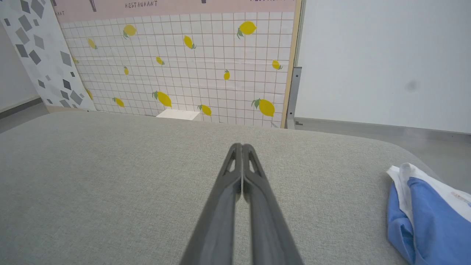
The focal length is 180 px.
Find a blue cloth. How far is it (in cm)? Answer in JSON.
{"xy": [431, 251], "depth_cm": 17.1}
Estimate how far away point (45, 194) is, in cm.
26.8
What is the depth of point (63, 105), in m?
1.319
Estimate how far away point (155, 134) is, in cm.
41.5
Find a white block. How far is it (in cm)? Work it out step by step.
Location: (192, 114)
Edge pixels: (160, 112), (200, 116)
Apparent span = sqrt((200 - 160)^2 + (116 - 112)^2) = 40 px
Real span: about 24.0 cm
Depth = focal length * real span / apparent span = 180 * 24.0 / 40 = 108.0 cm
